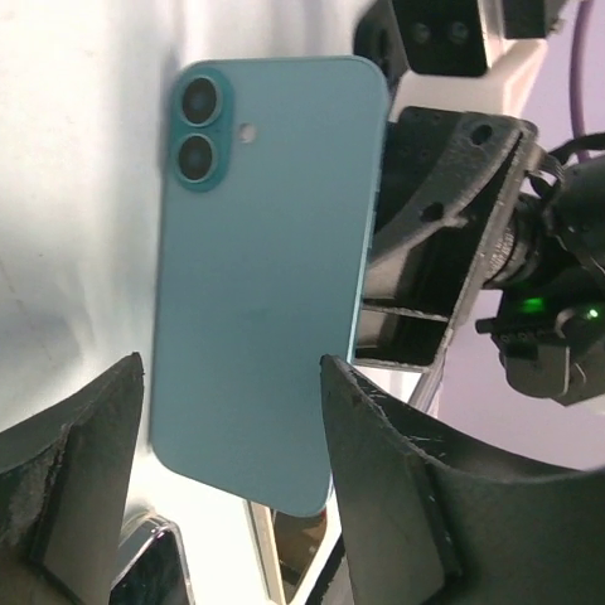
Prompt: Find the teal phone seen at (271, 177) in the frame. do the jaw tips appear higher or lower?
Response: lower

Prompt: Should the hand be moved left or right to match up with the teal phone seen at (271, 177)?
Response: right

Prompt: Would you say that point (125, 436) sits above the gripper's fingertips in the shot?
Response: nope

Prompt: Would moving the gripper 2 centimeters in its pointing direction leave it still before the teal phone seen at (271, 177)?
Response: yep

